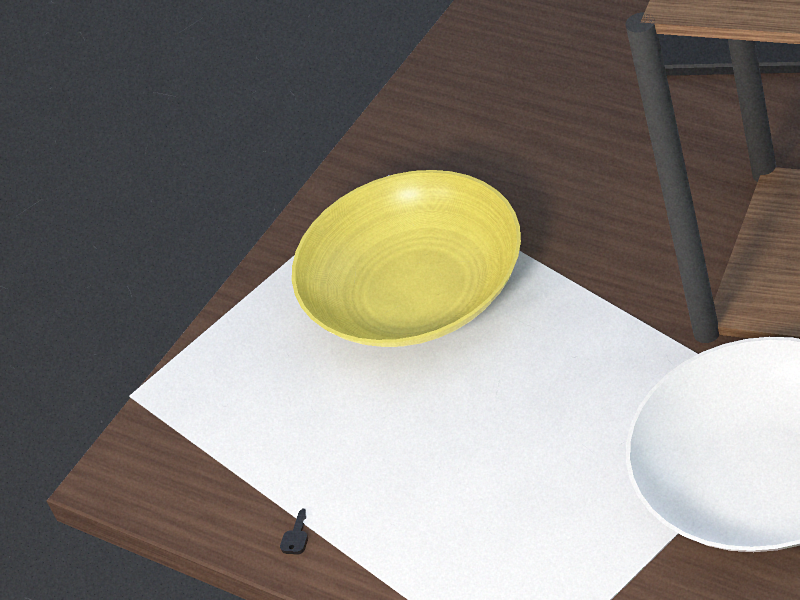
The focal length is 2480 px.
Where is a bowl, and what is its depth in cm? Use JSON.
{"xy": [406, 258], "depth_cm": 193.2}
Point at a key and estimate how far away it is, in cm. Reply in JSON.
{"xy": [295, 536], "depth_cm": 177.0}
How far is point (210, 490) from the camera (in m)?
1.825
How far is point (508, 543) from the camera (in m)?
1.726
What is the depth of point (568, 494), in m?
1.743
